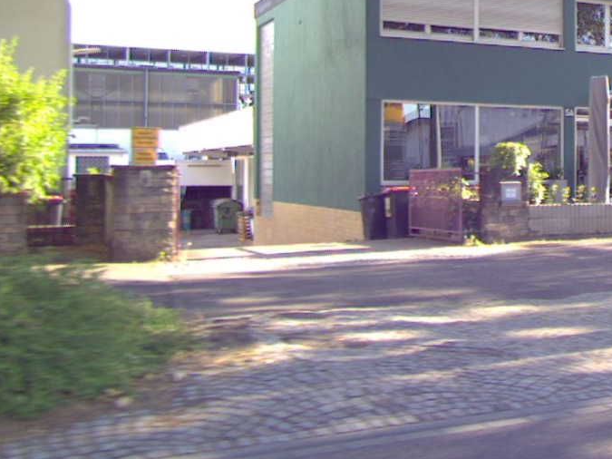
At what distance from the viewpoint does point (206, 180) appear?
54136mm

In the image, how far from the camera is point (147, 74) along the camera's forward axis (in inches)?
2525

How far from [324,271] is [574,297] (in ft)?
11.6

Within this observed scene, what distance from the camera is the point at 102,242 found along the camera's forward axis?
51.0ft

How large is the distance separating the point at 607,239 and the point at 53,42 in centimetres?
1128

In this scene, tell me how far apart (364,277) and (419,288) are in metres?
1.16

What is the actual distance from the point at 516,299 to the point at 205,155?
3821cm

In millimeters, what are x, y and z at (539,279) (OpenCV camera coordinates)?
(2783, 618, 10584)

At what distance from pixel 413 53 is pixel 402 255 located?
8415 mm

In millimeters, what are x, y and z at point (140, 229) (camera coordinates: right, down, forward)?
(-2368, -41, 14412)

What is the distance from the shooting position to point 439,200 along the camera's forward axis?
16692 mm

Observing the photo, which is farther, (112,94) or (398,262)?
(112,94)

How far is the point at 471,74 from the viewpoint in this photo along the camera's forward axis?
2100 centimetres

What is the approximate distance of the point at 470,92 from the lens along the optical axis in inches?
828

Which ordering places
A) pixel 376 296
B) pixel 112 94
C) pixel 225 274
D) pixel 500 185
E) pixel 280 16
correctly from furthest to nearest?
1. pixel 112 94
2. pixel 280 16
3. pixel 500 185
4. pixel 225 274
5. pixel 376 296

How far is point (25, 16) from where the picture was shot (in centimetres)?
1862

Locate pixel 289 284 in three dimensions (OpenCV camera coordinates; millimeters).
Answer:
(-145, 598, 10675)

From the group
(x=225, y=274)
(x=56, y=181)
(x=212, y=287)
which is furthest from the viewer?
(x=56, y=181)

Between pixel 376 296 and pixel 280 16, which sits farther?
pixel 280 16

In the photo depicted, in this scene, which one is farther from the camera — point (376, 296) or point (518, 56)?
point (518, 56)

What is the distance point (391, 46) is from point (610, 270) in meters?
10.5

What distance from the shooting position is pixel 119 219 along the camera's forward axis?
14.3 m

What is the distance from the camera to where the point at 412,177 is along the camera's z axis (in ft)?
58.9
